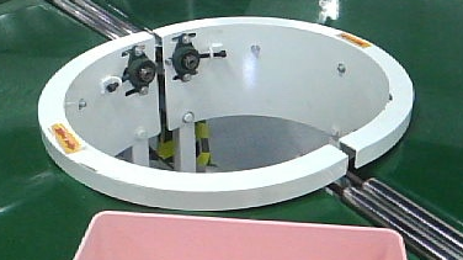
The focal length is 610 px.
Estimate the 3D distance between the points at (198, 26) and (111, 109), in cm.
25.8
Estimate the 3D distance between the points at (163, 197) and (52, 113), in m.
0.275
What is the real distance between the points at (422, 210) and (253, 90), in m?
0.607
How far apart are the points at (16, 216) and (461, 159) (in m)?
0.647
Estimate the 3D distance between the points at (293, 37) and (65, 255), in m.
0.709
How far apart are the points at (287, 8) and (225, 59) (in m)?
0.262
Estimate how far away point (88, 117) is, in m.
1.124
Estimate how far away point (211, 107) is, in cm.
137.3
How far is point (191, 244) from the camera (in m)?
0.650
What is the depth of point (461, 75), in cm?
118.1
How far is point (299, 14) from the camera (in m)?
1.466
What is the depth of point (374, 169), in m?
0.898
